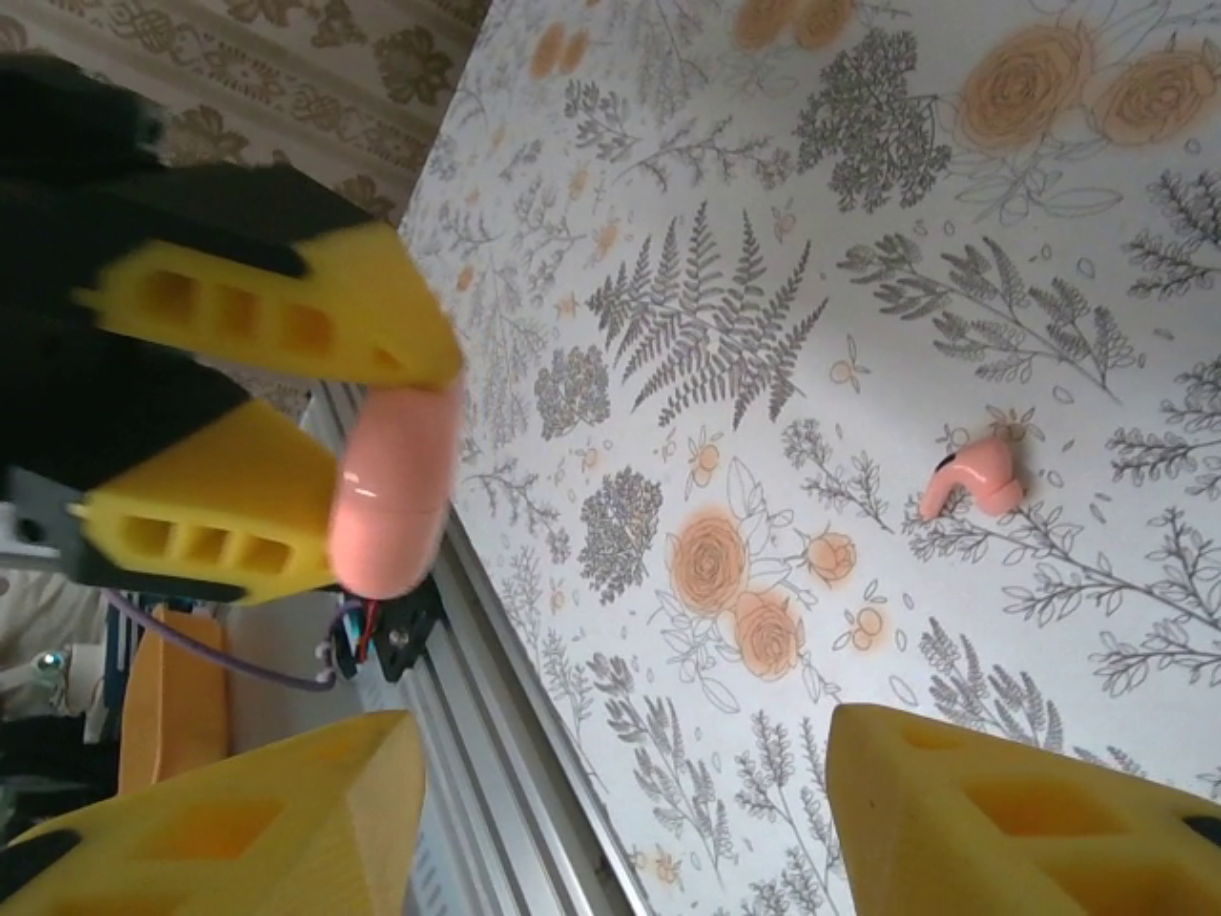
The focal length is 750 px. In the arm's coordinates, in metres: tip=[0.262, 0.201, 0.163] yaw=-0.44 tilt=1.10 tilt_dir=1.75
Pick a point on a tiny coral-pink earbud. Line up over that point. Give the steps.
Tiny coral-pink earbud: at (981, 466)
Going straight down, the gripper lands at: (1077, 734)
Offset right in the picture ≈ -0.005 m
Offset up in the picture ≈ 0.071 m
Picture right, in the arm's axes = (cos(yaw), sin(yaw)) = (cos(-0.44), sin(-0.44)) = (0.905, -0.426)
Picture up, in the arm's axes = (-sin(yaw), cos(yaw)) = (0.426, 0.905)
Move = offset right × picture right + offset up × picture up = -0.005 × (0.905, -0.426) + 0.071 × (0.426, 0.905) = (0.026, 0.066) m
Goal = tip + move = (0.262, 0.201) + (0.026, 0.066) = (0.288, 0.267) m
Distance to move = √(0.026² + 0.066²) = 0.071 m
Lined up already (within 0.02 m)? 0.071 ≥ 0.02, so no
